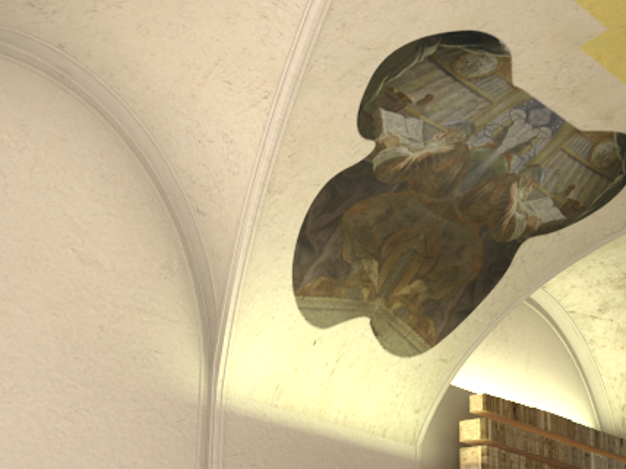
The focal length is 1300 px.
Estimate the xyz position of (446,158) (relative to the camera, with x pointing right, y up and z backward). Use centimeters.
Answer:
(125, 71, -1212)

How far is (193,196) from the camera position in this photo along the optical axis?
37.8 ft

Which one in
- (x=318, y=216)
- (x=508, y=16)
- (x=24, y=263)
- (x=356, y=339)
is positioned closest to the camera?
(x=24, y=263)

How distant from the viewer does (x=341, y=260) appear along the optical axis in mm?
12183

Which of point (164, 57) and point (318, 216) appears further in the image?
point (318, 216)

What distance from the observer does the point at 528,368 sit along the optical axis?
53.2 feet

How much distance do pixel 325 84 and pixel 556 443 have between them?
6.28 m

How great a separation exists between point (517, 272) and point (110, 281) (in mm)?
4906

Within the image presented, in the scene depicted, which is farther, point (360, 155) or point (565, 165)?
point (565, 165)

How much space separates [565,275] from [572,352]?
1.53 metres

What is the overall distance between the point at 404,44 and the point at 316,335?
121 inches

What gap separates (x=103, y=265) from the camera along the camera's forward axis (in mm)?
10864

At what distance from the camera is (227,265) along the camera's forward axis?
37.6ft

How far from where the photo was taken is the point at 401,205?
40.2 feet

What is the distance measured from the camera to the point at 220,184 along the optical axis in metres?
11.3

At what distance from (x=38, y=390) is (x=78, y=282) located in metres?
1.01

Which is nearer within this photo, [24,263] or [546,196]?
[24,263]

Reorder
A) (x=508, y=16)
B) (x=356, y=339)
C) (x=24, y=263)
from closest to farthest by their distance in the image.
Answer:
(x=24, y=263)
(x=508, y=16)
(x=356, y=339)

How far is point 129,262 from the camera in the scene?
1111cm

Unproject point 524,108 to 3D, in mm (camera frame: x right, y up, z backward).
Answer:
(1957, 1164, -12013)

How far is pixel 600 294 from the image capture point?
1652 cm

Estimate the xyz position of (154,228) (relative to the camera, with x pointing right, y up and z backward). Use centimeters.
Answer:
(-140, 5, -1144)

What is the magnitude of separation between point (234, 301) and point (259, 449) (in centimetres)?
142
